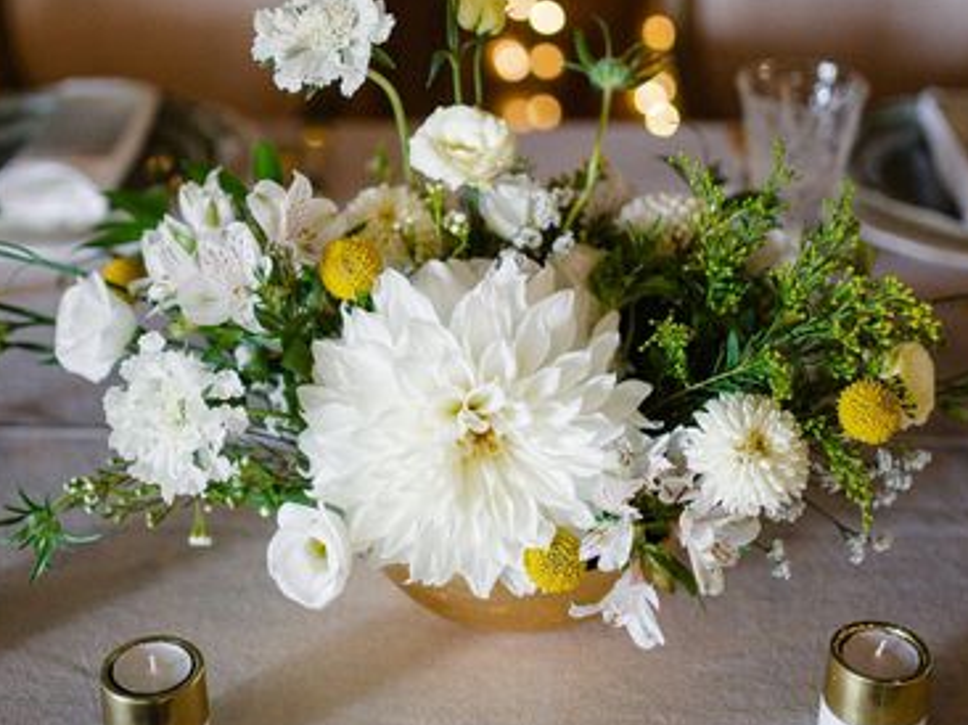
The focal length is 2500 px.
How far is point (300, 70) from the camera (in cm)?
127.7
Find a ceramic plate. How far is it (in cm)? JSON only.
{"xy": [6, 130], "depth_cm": 188.9}
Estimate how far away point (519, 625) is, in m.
1.39
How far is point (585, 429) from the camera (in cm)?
121.4
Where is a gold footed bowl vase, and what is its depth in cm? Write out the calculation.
Pixel: (503, 601)
Opposite edges: (387, 578), (599, 601)
Size in the image = √((599 − 387)² + (601 − 578)²) = 213 px
Physical size ≈ 11.7 cm
Distance from the camera = focal length × physical size ÷ size in the image = 2500 × 11.7 ÷ 213 = 137.3 cm
